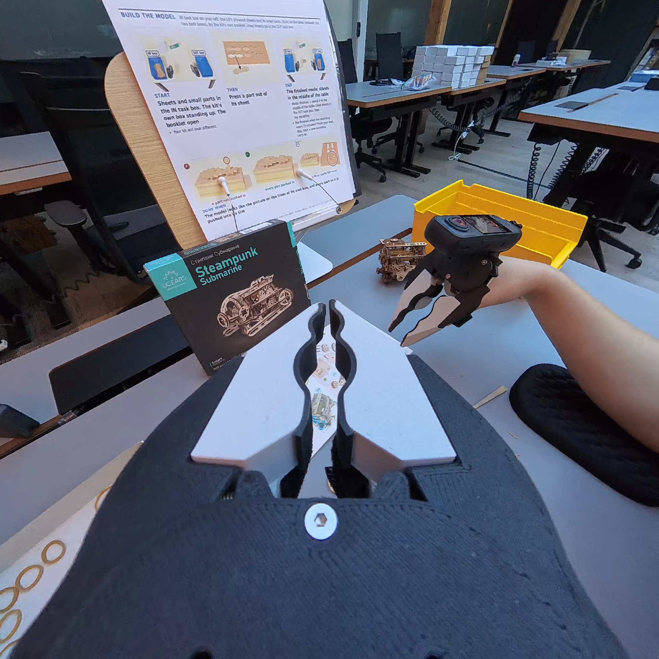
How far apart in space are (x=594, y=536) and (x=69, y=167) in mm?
1399

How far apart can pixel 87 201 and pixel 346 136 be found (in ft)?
3.118

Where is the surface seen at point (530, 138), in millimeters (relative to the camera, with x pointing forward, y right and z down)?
(1476, 1071, -1022)

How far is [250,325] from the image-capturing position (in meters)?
0.421

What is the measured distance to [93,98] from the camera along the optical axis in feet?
2.554

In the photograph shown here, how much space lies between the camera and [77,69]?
1.596 m

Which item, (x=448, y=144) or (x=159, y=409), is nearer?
(x=159, y=409)

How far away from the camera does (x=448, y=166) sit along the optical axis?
10.791 feet

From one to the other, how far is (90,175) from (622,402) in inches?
53.73

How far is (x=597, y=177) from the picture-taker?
1.802 m

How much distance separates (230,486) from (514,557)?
0.055 meters

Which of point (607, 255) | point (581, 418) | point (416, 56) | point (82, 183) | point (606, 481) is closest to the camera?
point (606, 481)

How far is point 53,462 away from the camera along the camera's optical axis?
0.339m

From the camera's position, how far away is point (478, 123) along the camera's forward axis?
3.487m

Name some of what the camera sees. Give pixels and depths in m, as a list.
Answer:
- kit box [231,296]: 0.386 m
- wooden stand [141,137]: 0.322 m
- partly built wooden model [399,264]: 0.548 m
- grey table [499,356]: 0.453 m
- yellow bin [539,223]: 0.624 m

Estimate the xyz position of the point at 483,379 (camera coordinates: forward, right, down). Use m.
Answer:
(0.424, 0.237, 0.077)

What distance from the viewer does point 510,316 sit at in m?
0.518

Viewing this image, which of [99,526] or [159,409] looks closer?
[99,526]
